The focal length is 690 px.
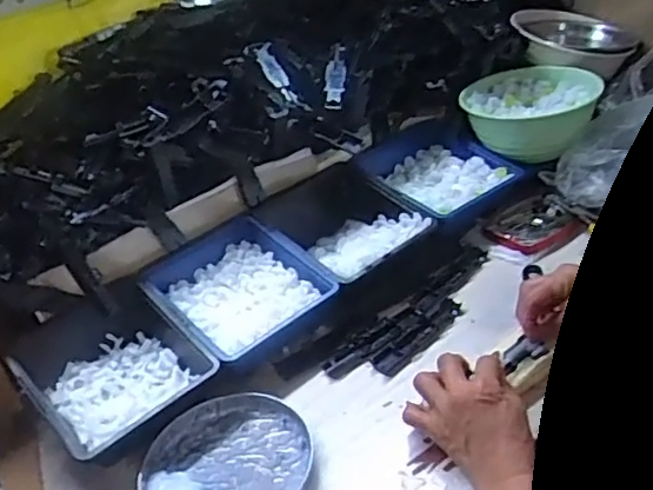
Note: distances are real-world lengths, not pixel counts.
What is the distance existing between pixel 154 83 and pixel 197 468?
1.439 feet

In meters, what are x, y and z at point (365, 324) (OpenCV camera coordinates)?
(0.040, 0.082, 0.711)

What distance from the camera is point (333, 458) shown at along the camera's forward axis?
0.589m

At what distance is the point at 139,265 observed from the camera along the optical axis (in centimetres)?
74.1

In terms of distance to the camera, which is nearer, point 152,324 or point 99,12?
point 152,324

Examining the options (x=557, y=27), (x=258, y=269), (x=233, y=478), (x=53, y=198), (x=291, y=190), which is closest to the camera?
(x=233, y=478)

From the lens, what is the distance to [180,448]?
0.619m

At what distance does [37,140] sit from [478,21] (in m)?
0.555

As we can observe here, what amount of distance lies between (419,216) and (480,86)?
229 mm

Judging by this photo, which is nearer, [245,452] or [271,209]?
[245,452]

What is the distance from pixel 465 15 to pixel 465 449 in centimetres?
56.4

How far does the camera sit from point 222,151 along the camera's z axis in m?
0.726

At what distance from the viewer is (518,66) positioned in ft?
2.888

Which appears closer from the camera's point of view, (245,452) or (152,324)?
(245,452)

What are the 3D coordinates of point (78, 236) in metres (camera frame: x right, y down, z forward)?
(-0.233, -0.008, 0.646)

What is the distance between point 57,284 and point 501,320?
439 millimetres

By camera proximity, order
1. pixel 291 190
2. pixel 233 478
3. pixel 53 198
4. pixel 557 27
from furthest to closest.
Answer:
pixel 557 27
pixel 291 190
pixel 53 198
pixel 233 478

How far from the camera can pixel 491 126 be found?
79.3 cm

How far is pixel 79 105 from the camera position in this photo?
2.680 ft

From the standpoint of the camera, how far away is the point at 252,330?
2.236 ft

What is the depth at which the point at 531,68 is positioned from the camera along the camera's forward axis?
2.877ft

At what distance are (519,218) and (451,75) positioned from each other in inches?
7.61

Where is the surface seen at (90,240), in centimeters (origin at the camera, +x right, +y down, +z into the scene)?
(-22.4, -0.4, 65.2)
